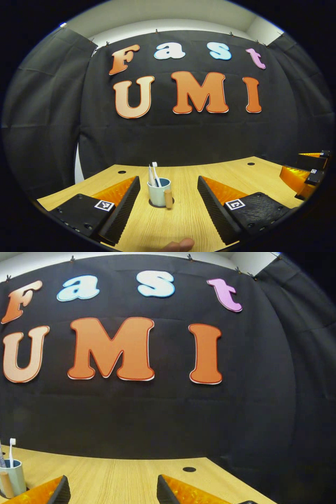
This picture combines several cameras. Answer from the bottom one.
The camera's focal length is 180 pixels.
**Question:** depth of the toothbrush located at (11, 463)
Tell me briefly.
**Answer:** Roughly 22.0 cm from the viewpoint.

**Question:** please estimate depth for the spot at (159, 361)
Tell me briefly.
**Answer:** About 62.5 cm.

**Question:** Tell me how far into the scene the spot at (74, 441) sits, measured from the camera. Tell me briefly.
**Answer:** I'd say 53.3 cm.

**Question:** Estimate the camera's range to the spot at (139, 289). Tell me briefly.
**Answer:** I'd say 65.0 cm.

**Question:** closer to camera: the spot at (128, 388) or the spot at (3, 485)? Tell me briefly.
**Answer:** Should be the spot at (3, 485).

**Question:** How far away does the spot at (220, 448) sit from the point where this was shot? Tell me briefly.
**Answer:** About 65.0 cm.

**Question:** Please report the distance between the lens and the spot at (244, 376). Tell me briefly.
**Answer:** Looks like 69.3 cm.

